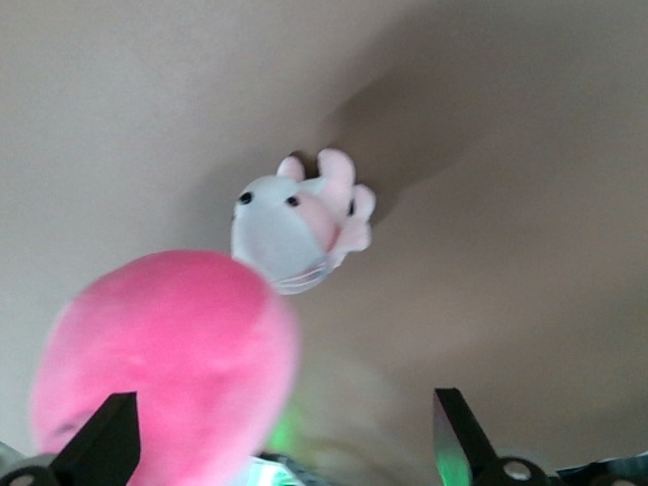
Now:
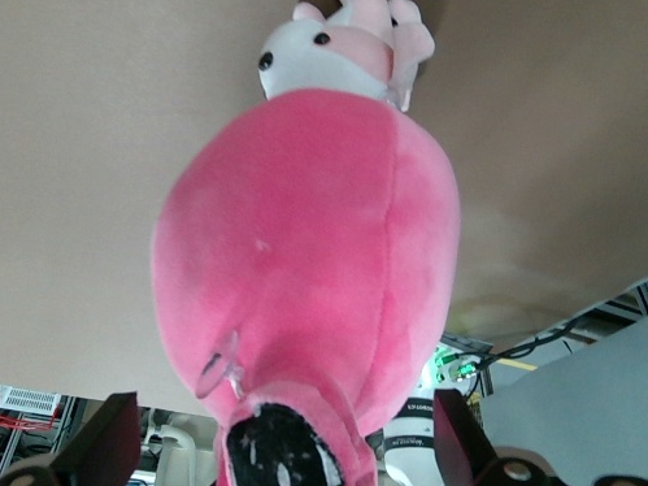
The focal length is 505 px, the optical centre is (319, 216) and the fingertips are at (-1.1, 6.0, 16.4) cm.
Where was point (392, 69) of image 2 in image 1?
[333, 244]
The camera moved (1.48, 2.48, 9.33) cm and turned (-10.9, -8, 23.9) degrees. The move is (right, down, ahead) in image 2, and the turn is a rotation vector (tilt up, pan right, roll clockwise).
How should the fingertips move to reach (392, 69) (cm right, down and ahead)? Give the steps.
Match in image 1: (333, 244)
Lens distortion: small
With the camera's turn undone = (333, 244) rotated by (10.9, 8, -23.9) degrees = (393, 127)
Disparity in y = 127 - 69 = 58 px
Pixels from centre = 127 - 216 = -89 px
Depth = (focal length * move down - pixels from centre * move ahead) / disparity = (505 * 2.48 - (-89) * 9.33) / 58 = (1252.4 - (-830.37)) / 58 = 2082.77 / 58 = 35.9 cm
Right of the camera = (x - centre x) * depth / focal length = (392 - 319) * 35.9 / 505 = 5.2 cm
Down from the camera = (y - centre y) * depth / focal length = (69 - 216) * 35.9 / 505 = -10.5 cm
Offset = (right, down, depth) - fingertips = (5.2, -10.5, 35.9) - (-1.1, 6.0, 16.4) = (6.3, -16.5, 19.5) cm
Would the fingertips close on that exact spot? no
